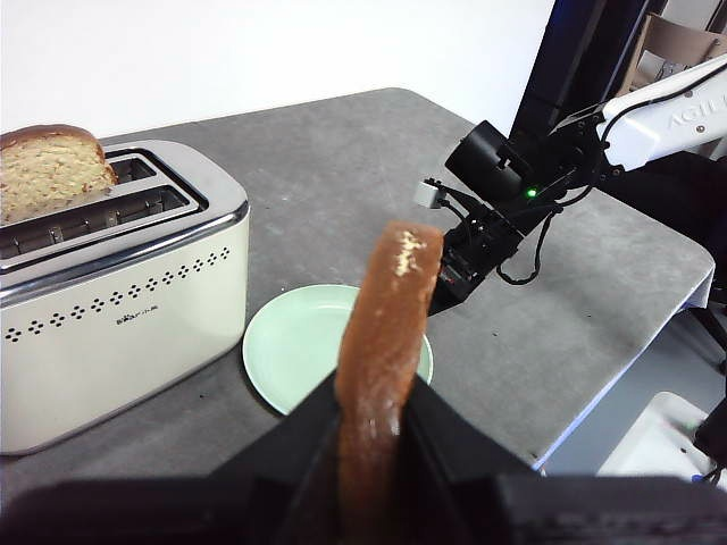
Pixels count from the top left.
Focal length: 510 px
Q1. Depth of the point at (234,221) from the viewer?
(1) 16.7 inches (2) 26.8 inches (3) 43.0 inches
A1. 1

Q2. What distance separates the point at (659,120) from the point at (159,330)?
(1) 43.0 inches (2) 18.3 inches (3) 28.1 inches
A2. 2

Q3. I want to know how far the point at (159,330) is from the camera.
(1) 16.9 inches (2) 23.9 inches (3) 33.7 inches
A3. 1

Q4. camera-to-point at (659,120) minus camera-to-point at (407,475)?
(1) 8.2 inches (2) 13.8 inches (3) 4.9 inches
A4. 2

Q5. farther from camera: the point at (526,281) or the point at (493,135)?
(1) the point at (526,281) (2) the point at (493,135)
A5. 1

